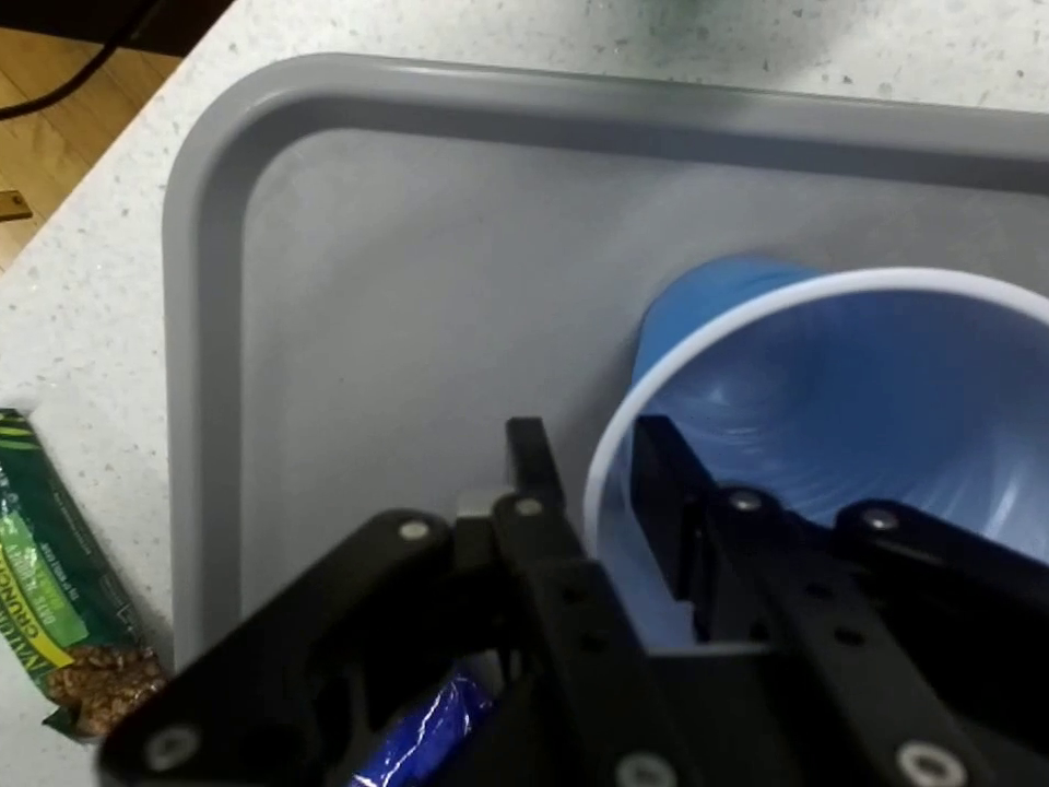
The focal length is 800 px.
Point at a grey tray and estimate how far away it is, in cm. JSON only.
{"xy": [436, 220], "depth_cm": 24.8}
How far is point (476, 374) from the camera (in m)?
0.26
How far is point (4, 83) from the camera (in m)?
1.17
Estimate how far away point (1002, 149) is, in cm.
20.4
